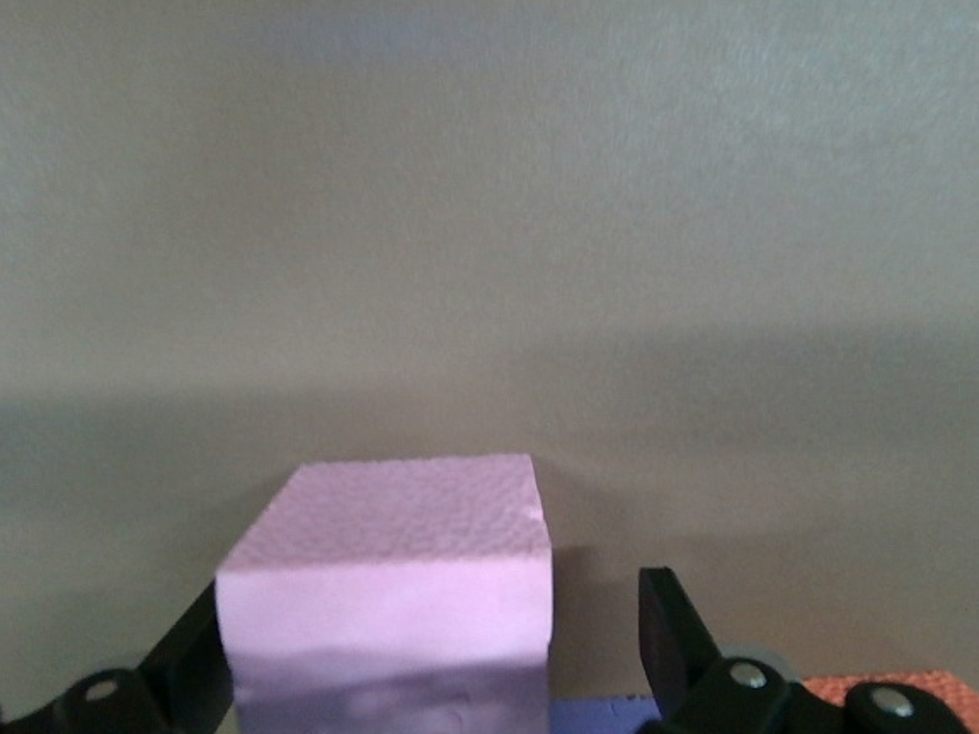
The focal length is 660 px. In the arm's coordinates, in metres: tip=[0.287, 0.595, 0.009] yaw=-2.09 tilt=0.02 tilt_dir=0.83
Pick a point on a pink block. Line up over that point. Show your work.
Pink block: at (383, 598)
Going straight down, the gripper lands at: (449, 581)
Error right in the picture ≈ -0.007 m
Error up in the picture ≈ 0.022 m, ignoring height (the point only appears below the landing spot because of the viewpoint)
Picture right, in the arm's axes = (cos(yaw), sin(yaw)) = (cos(-2.09), sin(-2.09)) = (-0.496, -0.868)
Picture up, in the arm's axes = (-sin(yaw), cos(yaw)) = (0.868, -0.496)
Move = error right × picture right + error up × picture up = -0.007 × (-0.496, -0.868) + 0.022 × (0.868, -0.496) = (0.023, -0.005) m
Target = tip + move = (0.287, 0.595) + (0.023, -0.005) = (0.310, 0.590) m
Length of the move = √(0.023² + (-0.005)²) = 0.024 m
Lined up before moving (within 0.02 m)? 0.024 ≥ 0.02, so no
